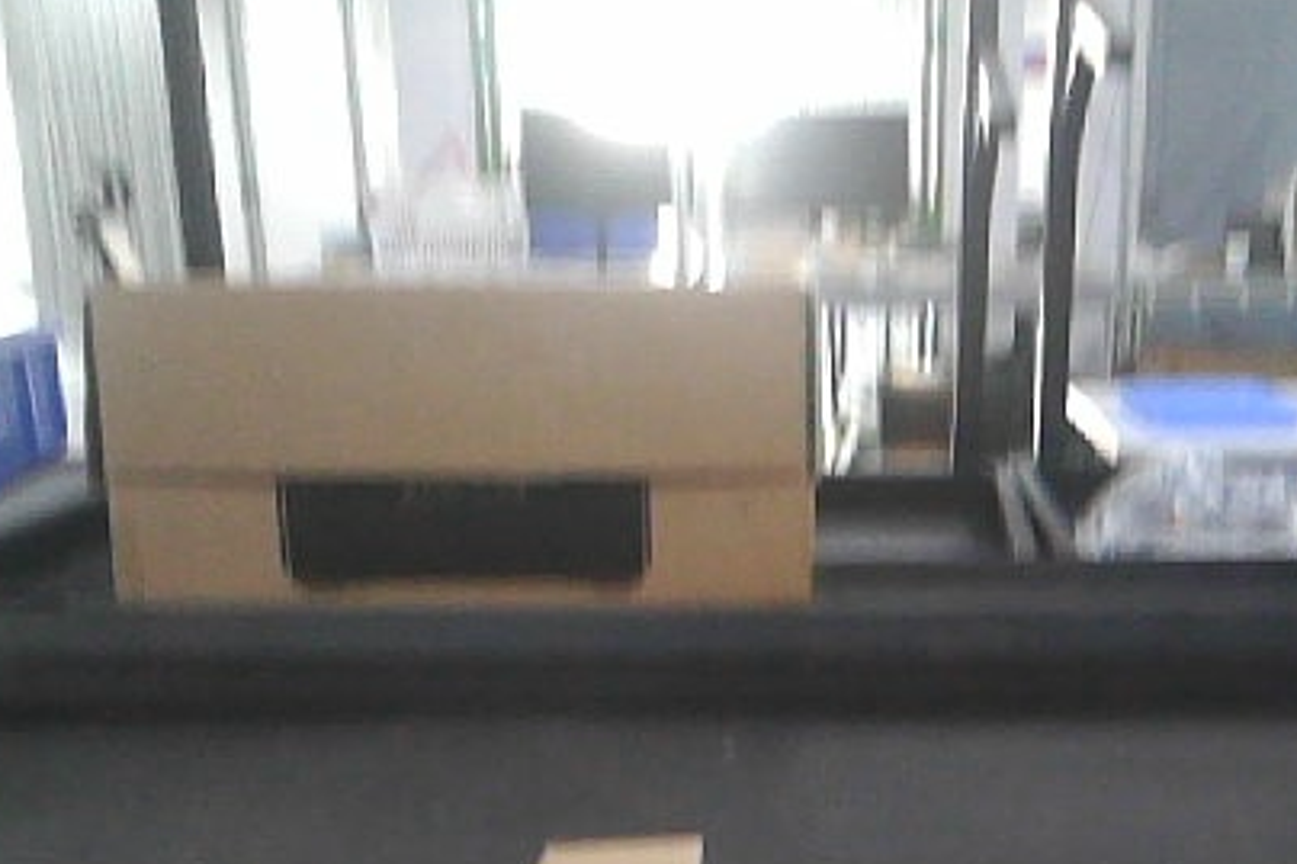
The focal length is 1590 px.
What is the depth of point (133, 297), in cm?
101.9
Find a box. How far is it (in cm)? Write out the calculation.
Position in the image: (492, 441)
Edge pixels: (104, 443), (810, 443)
Size in the image = 810 − 104 = 706 px
Physical size ≈ 46.5 cm
Distance = focal length × physical size / size in the image = 1590 × 46.5 / 706 = 104.7 cm
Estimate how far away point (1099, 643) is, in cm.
106.8
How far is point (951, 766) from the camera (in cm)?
99.0
